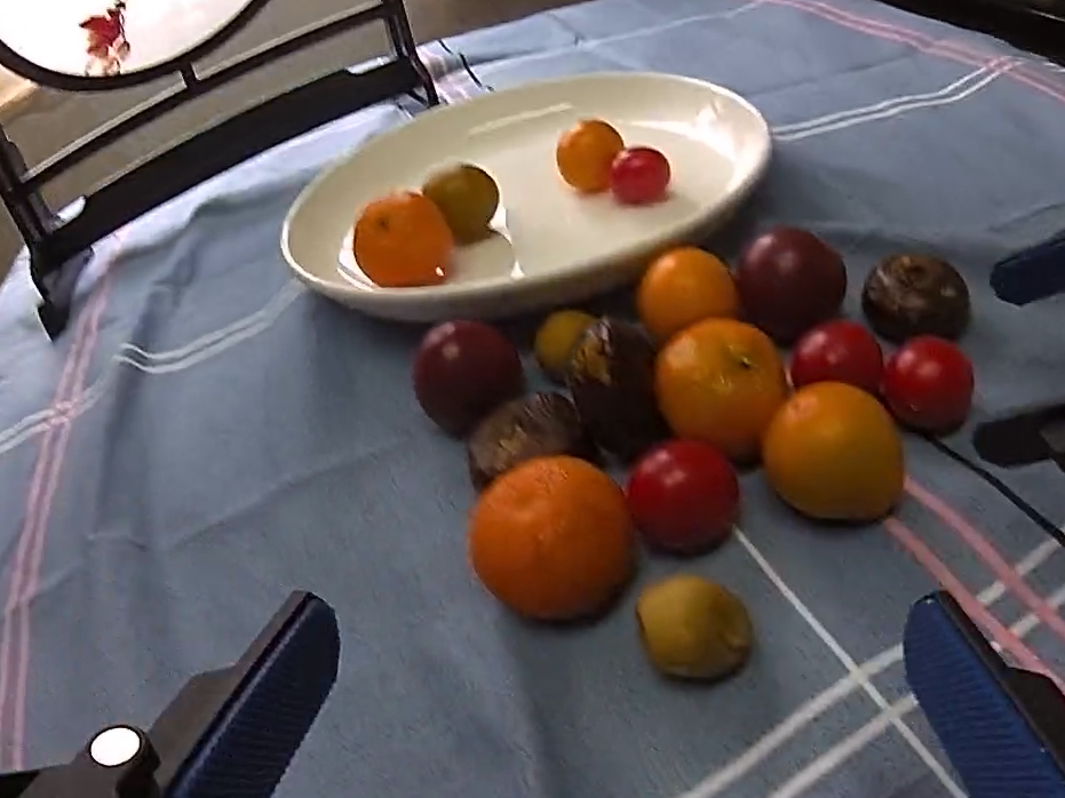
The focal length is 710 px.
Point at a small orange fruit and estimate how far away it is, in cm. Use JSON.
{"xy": [548, 533], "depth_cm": 17.2}
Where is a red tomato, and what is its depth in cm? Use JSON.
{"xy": [682, 486], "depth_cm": 18.6}
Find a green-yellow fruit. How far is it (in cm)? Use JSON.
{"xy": [694, 625], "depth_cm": 15.6}
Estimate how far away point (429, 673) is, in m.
0.18
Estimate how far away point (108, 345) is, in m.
0.35
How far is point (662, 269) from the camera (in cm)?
24.9
